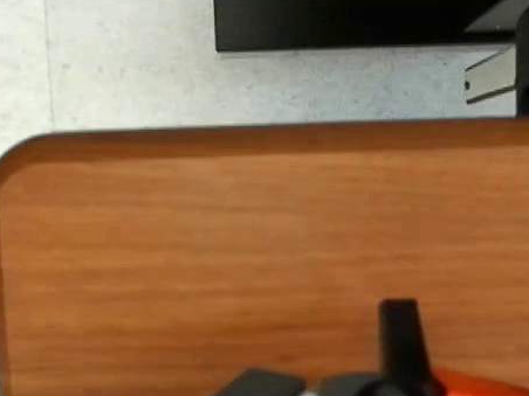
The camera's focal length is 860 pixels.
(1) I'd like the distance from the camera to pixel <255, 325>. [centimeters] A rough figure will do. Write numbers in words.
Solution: Twenty-two centimetres
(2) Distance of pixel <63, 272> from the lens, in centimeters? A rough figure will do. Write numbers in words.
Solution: Twenty-two centimetres
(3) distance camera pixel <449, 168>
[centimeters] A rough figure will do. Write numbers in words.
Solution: Twenty-two centimetres
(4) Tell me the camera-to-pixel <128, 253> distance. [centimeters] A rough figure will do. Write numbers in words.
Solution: Twenty-two centimetres
